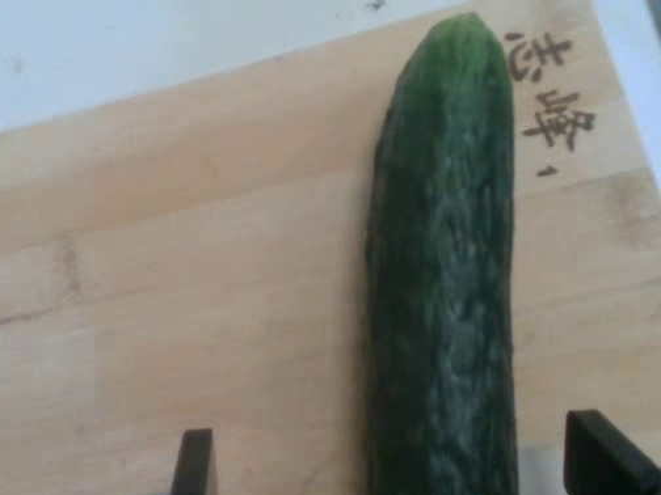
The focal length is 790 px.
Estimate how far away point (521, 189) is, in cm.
23.9
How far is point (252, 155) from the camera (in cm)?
25.9
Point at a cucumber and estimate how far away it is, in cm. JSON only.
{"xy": [441, 402], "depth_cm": 19.2}
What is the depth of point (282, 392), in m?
0.237
